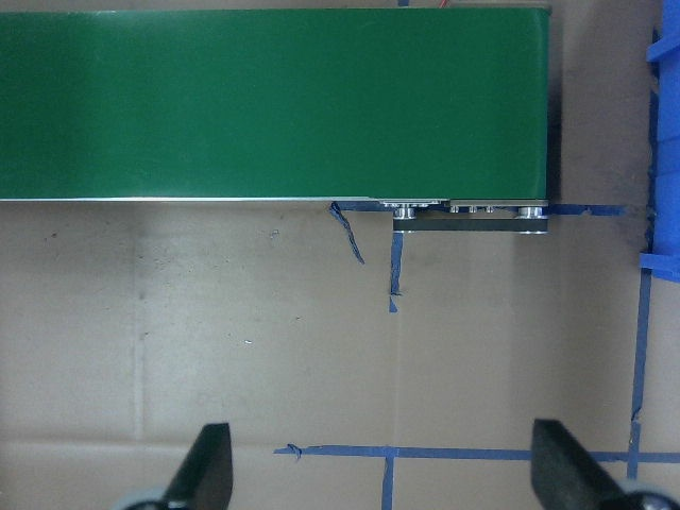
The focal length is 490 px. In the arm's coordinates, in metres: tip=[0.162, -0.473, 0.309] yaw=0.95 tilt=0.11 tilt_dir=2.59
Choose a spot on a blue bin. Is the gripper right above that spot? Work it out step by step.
Blue bin: at (664, 260)
Going straight down, the gripper lands at: (359, 316)
Offset right in the picture ~ 0.266 m
Offset up in the picture ~ 0.046 m
Picture right, in the arm's axes = (cos(yaw), sin(yaw)) = (cos(0.95), sin(0.95)) = (0.582, 0.813)
Picture up, in the arm's axes = (-sin(yaw), cos(yaw)) = (-0.813, 0.582)
Move = offset right * picture right + offset up * picture up = 0.266 * (0.582, 0.813) + 0.046 * (-0.813, 0.582) = (0.117, 0.243) m
New position = tip + move = (0.162, -0.473) + (0.117, 0.243) = (0.279, -0.230) m
Distance to move = sqrt(0.117**2 + 0.243**2) = 0.270 m
Lined up (within 0.02 m)? 0.270 >= 0.02, so no
